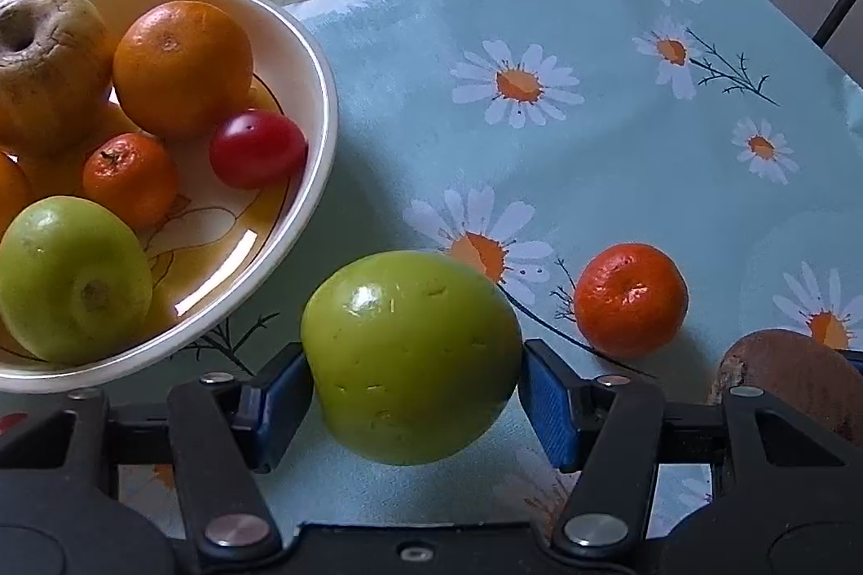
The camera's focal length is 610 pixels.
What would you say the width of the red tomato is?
about 3.6 centimeters

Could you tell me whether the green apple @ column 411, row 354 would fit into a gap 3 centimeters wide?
no

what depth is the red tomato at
about 21.0 centimeters

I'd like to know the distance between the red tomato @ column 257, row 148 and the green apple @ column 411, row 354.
about 11.6 centimeters

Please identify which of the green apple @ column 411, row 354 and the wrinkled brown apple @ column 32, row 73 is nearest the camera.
the green apple

